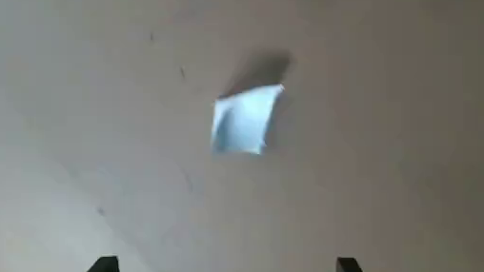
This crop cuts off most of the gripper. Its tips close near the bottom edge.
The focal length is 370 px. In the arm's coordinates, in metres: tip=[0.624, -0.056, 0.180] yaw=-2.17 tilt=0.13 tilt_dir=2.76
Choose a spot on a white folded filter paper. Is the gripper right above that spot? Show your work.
White folded filter paper: at (248, 119)
Where the gripper would land: (236, 147)
Offset right in the picture ≈ 0.011 m
Offset up in the picture ≈ 0.028 m
Picture right, in the arm's axes = (cos(yaw), sin(yaw)) = (cos(-2.17), sin(-2.17)) = (-0.564, -0.826)
Picture up, in the arm's axes = (-sin(yaw), cos(yaw)) = (0.826, -0.564)
Move = offset right × picture right + offset up × picture up = 0.011 × (-0.564, -0.826) + 0.028 × (0.826, -0.564) = (0.017, -0.025) m
New position = tip + move = (0.624, -0.056) + (0.017, -0.025) = (0.641, -0.081) m
Distance to move = √(0.017² + (-0.025)²) = 0.030 m
Lined up (within 0.02 m)? 0.030 ≥ 0.02, so no
